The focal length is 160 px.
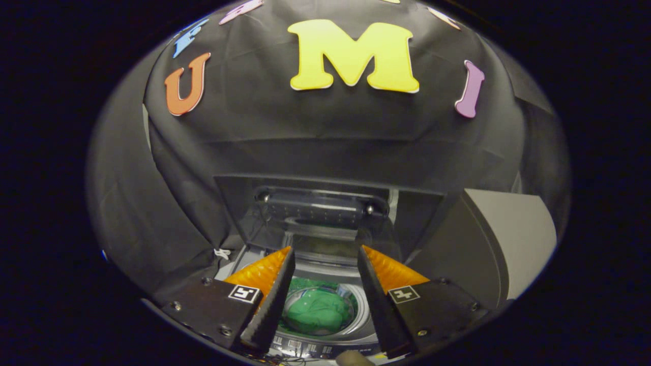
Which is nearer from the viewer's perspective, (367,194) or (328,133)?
(367,194)

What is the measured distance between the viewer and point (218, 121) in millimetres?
429

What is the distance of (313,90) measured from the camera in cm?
38.0

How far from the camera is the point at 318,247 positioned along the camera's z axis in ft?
0.935

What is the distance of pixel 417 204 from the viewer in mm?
199

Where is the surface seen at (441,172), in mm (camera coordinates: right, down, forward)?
(430, -55, 524)

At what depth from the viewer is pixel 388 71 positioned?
320 millimetres

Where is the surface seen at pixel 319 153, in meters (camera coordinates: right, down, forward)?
(-0.033, -0.115, 0.512)

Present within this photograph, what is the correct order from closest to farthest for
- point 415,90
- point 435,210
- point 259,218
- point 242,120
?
point 435,210
point 259,218
point 415,90
point 242,120

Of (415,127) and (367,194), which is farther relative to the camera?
(415,127)

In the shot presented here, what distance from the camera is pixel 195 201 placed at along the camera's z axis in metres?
0.671

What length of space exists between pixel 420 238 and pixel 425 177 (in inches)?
15.68

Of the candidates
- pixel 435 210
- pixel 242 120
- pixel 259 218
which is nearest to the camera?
pixel 435 210

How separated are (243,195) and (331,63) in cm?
42.7

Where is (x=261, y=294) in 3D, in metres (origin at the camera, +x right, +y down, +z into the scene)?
(-0.037, 0.068, 0.063)

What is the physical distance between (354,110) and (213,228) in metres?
1.053

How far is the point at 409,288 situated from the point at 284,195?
19.7cm

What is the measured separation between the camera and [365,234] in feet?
0.807

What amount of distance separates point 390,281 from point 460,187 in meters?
0.684

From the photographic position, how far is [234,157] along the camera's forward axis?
530mm

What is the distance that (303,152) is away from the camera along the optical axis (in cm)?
51.2

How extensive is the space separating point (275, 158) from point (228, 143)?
0.199 meters

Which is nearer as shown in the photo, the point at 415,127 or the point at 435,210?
the point at 435,210
